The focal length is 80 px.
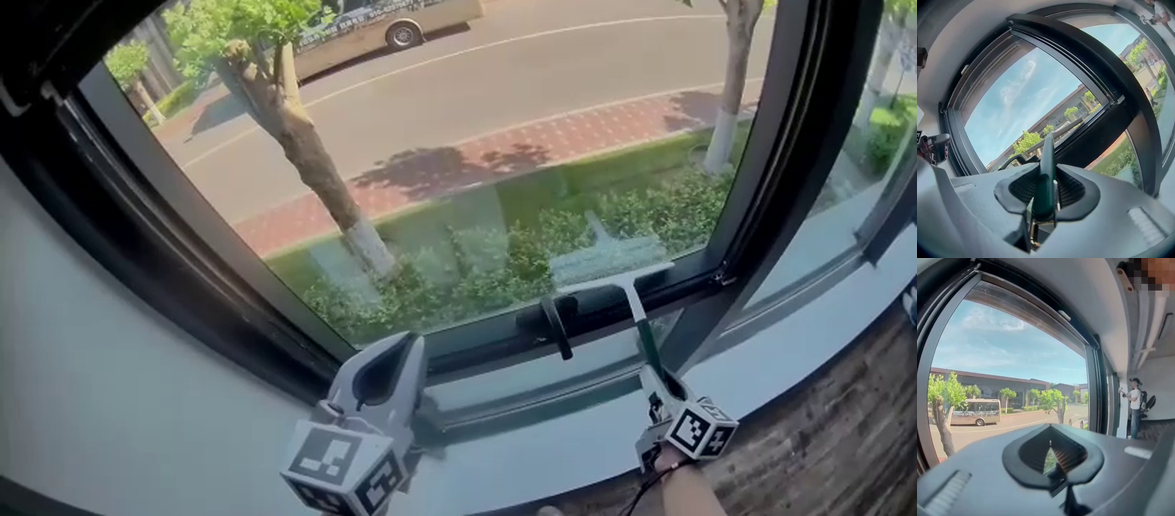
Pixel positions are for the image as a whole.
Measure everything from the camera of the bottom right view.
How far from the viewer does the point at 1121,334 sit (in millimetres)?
482

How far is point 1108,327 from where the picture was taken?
456 millimetres

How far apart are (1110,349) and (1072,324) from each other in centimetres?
67.8

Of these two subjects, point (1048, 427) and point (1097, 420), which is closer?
point (1048, 427)

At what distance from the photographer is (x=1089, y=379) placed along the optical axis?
1.921 feet

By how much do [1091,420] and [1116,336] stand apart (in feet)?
2.354

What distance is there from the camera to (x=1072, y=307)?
0.353 meters

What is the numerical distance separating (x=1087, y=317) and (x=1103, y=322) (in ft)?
0.416

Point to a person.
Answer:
(1134,406)

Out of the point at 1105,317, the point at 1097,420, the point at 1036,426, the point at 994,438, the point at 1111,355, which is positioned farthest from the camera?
the point at 1111,355

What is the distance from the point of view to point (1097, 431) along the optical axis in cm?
53.0

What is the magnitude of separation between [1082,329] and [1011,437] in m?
0.523

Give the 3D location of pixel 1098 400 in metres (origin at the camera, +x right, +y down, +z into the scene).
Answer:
(0.378, 0.099, 0.547)

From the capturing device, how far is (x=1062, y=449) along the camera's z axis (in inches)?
3.26

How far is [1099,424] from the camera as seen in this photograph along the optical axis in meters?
0.530

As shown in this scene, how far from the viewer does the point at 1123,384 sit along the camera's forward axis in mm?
1817

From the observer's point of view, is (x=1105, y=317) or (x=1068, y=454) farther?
(x=1105, y=317)

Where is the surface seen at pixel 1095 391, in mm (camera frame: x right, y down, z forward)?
(358, 34, 562)
